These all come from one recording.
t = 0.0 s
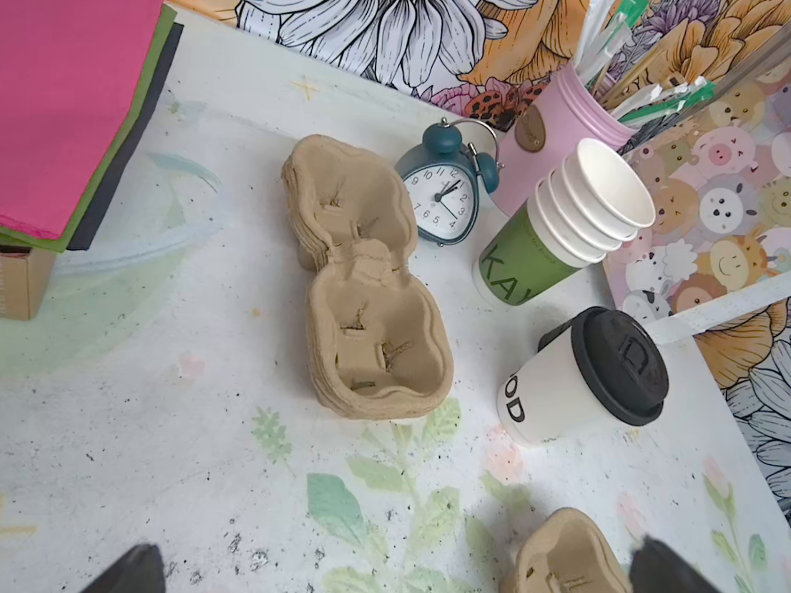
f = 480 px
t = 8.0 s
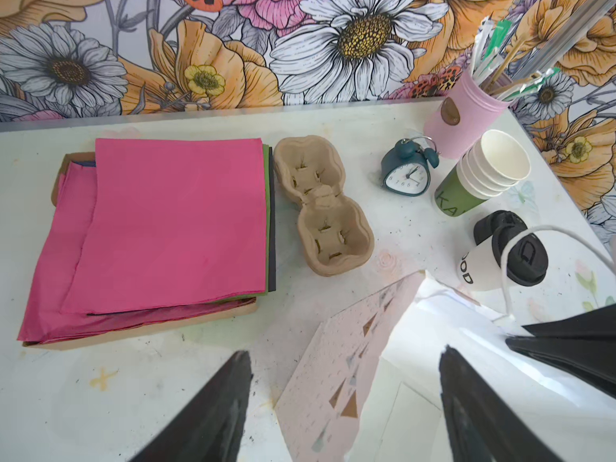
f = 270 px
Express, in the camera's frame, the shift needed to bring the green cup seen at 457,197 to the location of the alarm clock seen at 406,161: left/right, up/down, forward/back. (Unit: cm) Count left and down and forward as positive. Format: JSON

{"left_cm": 9.2, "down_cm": -5.8, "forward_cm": -1.2}

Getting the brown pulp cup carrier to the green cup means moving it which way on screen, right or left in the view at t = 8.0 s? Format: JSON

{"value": "right"}

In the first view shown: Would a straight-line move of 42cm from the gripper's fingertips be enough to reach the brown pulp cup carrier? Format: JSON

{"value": true}

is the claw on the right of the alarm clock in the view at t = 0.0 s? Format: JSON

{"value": false}

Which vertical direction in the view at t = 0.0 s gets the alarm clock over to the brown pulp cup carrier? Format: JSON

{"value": "down"}

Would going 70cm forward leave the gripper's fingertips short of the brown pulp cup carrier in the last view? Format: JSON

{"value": false}

